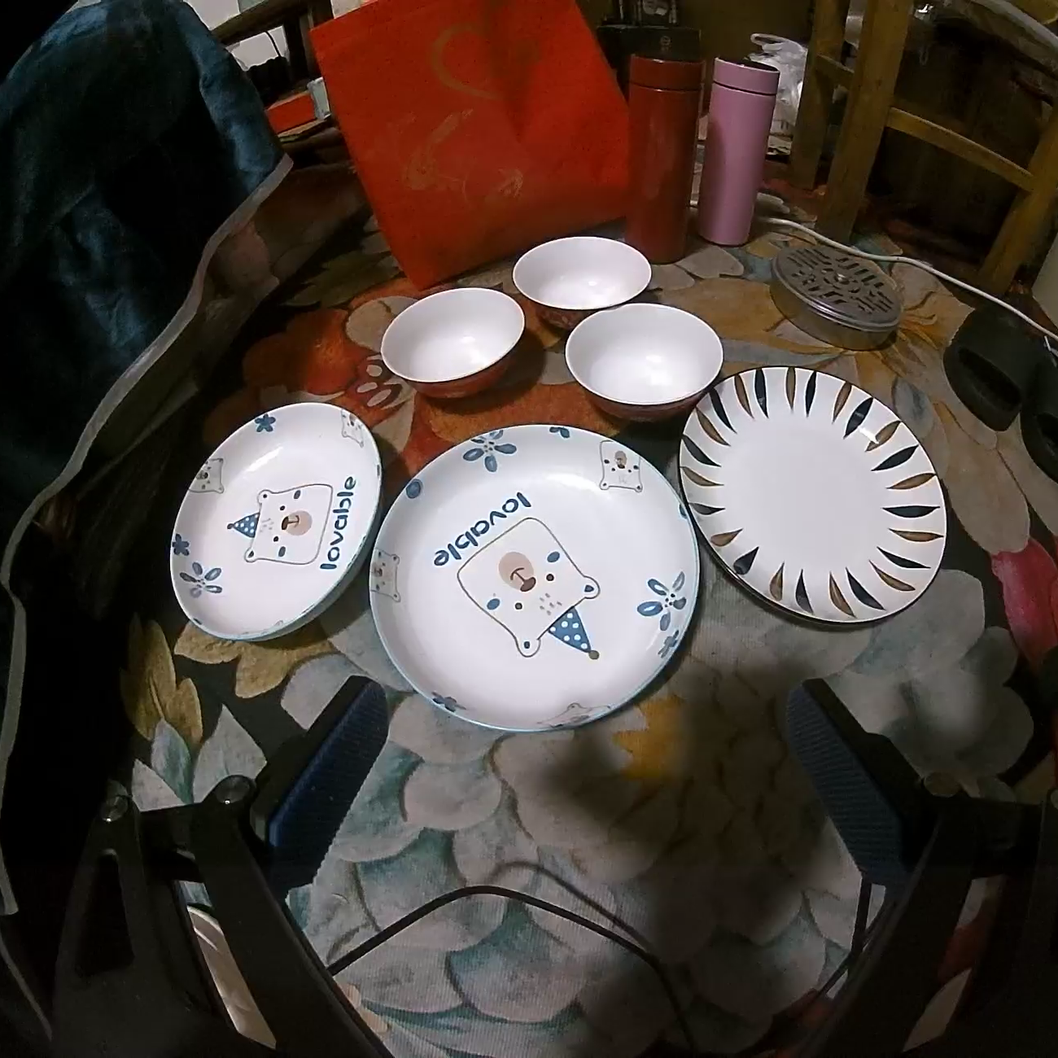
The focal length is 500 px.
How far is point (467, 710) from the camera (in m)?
0.241
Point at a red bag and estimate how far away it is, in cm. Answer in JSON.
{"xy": [537, 119], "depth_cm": 31.0}
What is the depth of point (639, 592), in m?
0.290
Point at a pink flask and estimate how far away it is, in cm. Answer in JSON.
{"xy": [736, 192], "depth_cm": 40.6}
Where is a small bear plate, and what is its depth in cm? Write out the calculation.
Location: (533, 578)
Edges: (369, 578), (697, 578)
Span in the image = 697 - 369 = 328 px
Real span ≈ 18.6 cm
Distance = focal length × real span / span in the image = 500 × 18.6 / 328 = 28.4 cm
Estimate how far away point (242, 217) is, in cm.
28.3
